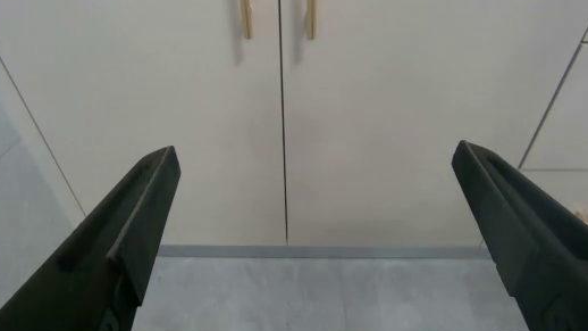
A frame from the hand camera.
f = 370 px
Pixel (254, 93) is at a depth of 49.9 centimeters.
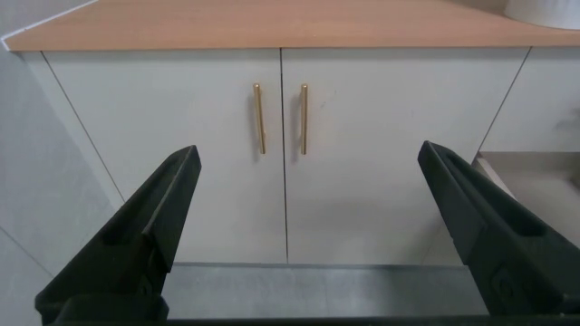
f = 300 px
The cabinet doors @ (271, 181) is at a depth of 61.1 centimeters.
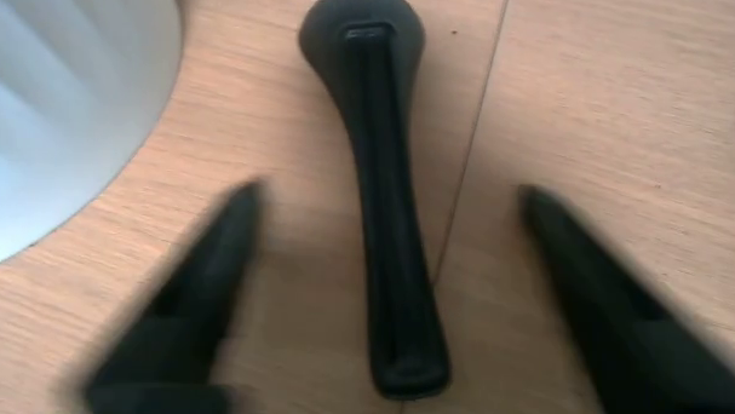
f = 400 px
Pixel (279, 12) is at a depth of 14.7 centimeters.
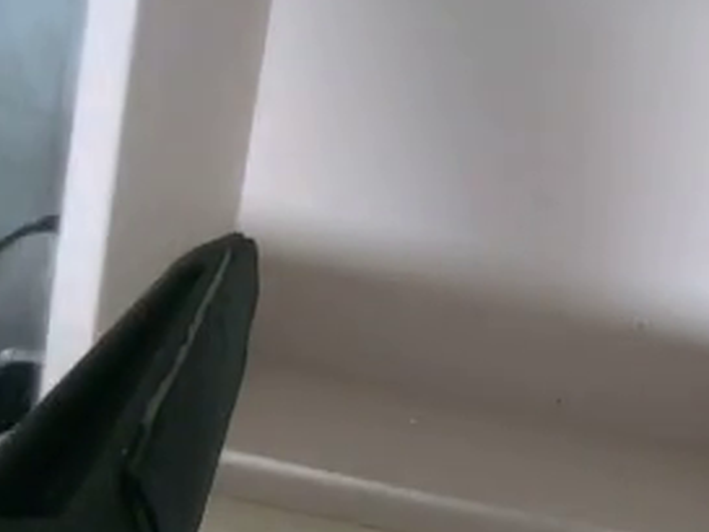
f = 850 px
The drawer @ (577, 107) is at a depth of 41.3 centimeters.
